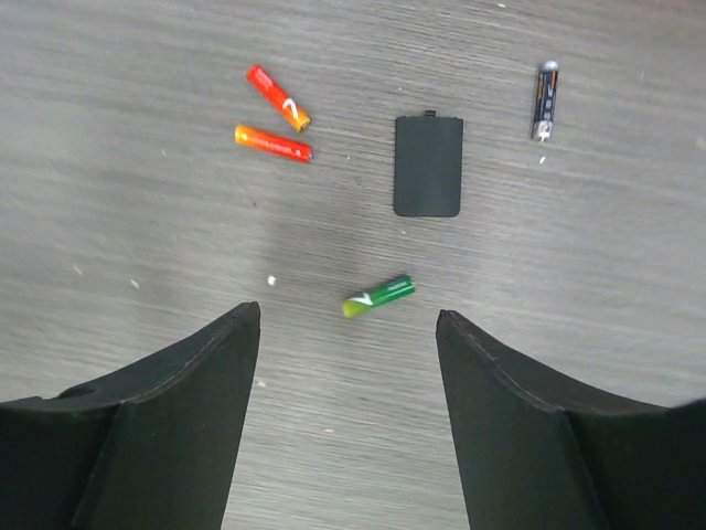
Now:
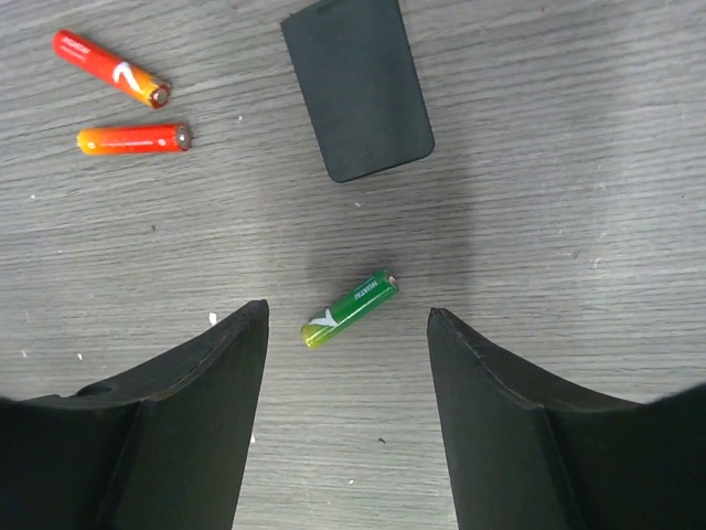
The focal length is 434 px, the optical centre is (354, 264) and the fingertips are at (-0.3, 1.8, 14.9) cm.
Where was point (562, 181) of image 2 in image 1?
[517, 253]
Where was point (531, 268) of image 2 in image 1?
[490, 298]
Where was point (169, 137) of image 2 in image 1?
[305, 152]
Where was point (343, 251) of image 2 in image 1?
[384, 258]
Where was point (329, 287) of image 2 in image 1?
[366, 279]
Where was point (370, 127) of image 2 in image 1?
[428, 191]
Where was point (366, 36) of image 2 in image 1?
[442, 144]
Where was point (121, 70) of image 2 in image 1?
[289, 103]
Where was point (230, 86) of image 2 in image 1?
[349, 137]
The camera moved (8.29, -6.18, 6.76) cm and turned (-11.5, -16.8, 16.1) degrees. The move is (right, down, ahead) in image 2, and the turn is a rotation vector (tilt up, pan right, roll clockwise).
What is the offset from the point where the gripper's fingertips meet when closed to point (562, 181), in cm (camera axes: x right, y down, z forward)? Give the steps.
Same point in image 1: (517, 253)
Lens distortion: small
With the camera's turn undone = (517, 253) rotated by (11.5, 16.8, -16.1) degrees = (669, 78)
Shift in x = 669 - 562 = 107 px
Pixels from centre = 669 - 354 = 315 px
Depth = (focal length * move right - pixels from centre * move ahead) / shift = (434 * 8.29 - 315 * 6.76) / 107 = (3597.86 - 2129.4) / 107 = 1468.46 / 107 = 13.7 cm
Right of the camera = (x - centre x) * depth / focal length = (562 - 354) * 13.7 / 434 = 6.6 cm
Down from the camera = (y - centre y) * depth / focal length = (181 - 264) * 13.7 / 434 = -2.6 cm
From the fingertips = (right, down, depth) - fingertips = (6.6, -2.6, 13.7) - (-0.3, 1.8, 14.9) = (6.9, -4.4, -1.2) cm
Between the fingers? no
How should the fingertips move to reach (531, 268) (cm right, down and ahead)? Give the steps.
Same point in image 1: (490, 298)
Lens distortion: small
With the camera's turn undone = (490, 298) rotated by (11.5, 16.8, -16.1) degrees = (643, 144)
Shift in y = 144 - 268 = -124 px
Pixels from centre = 144 - 264 = -120 px
Depth = (focal length * move down - pixels from centre * move ahead) / shift = (434 * (-6.18) - (-120) * 6.76) / (-124) = (-2682.12 - (-811.2)) / (-124) = -1870.92 / (-124) = 15.1 cm
Right of the camera = (x - centre x) * depth / focal length = (531 - 354) * 15.1 / 434 = 6.2 cm
Down from the camera = (y - centre y) * depth / focal length = (268 - 264) * 15.1 / 434 = 0.1 cm
From the fingertips = (right, down, depth) - fingertips = (6.2, 0.1, 15.1) - (-0.3, 1.8, 14.9) = (6.5, -1.7, 0.2) cm
Between the fingers? no
